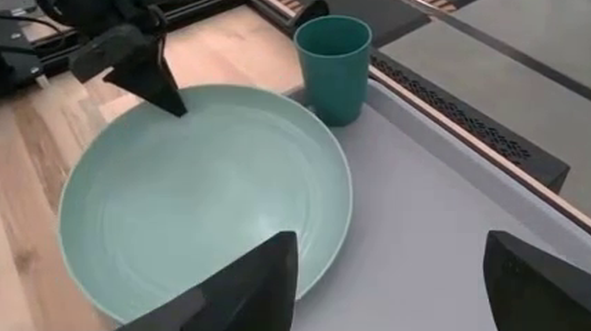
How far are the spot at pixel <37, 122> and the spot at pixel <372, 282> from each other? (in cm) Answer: 47.4
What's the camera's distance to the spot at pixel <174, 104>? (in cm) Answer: 45.9
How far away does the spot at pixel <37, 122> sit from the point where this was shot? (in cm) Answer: 60.5
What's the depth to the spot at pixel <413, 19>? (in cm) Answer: 235.9
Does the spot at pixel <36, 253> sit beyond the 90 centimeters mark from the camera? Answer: No.
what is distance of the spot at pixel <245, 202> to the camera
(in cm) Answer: 45.8
